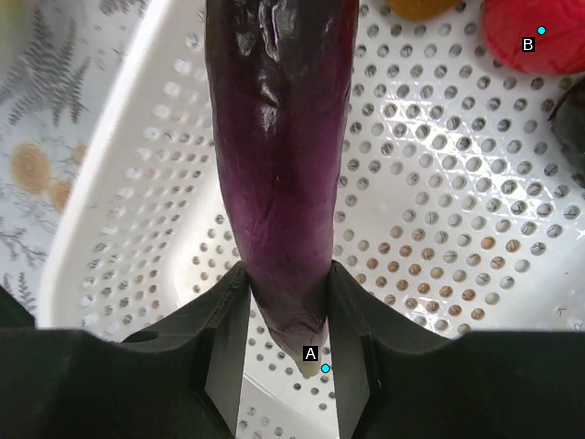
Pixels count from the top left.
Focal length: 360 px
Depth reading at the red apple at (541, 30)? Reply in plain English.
The camera depth at the red apple at (541, 30) is 13.4 cm.
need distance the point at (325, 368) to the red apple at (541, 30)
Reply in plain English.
A string stretched from the point at (325, 368) to the red apple at (541, 30) would measure 21.0 cm.
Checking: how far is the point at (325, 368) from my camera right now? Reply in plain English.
The camera is separated from the point at (325, 368) by 23.7 cm.
